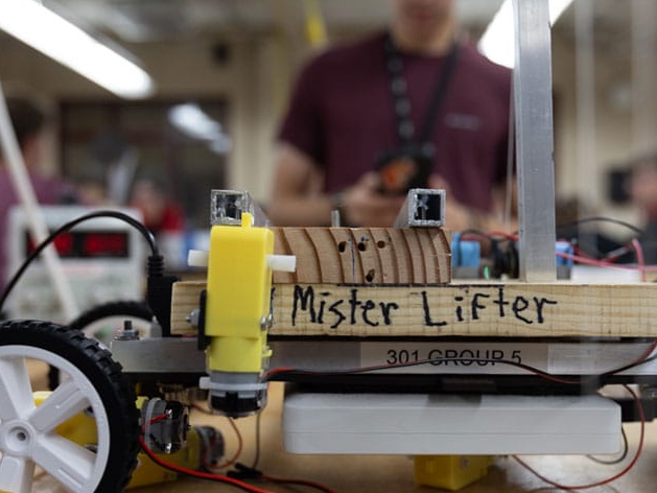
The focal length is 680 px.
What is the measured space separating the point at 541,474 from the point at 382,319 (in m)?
0.26

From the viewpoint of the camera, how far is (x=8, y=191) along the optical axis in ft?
6.49

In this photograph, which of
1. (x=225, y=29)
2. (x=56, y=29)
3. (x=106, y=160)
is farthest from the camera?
(x=225, y=29)

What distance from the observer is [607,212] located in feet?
23.1

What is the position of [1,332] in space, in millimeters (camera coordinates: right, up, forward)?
(-202, -53, 425)

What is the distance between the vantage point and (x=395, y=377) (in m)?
0.51

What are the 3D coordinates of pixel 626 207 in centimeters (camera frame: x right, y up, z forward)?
(305, 40, 696)

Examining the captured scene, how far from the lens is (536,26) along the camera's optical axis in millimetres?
517

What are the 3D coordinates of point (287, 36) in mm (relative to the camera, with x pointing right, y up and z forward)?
(-358, 1853, 5979)

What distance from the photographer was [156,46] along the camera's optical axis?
7051 millimetres

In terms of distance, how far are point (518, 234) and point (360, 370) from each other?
0.18 m

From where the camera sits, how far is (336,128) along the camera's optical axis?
4.80 ft

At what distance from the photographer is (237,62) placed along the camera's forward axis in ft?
23.2

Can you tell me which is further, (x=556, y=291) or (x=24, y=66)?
(x=24, y=66)

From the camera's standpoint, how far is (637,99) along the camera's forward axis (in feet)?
22.2

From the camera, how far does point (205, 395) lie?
53 cm

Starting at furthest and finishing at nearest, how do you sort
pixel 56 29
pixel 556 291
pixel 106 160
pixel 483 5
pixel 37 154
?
pixel 483 5
pixel 106 160
pixel 56 29
pixel 37 154
pixel 556 291

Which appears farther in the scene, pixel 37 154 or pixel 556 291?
pixel 37 154

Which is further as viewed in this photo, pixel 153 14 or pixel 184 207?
pixel 184 207

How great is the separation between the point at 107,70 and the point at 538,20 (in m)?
4.56

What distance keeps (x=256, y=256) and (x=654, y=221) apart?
3.57 metres

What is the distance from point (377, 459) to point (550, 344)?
228 mm
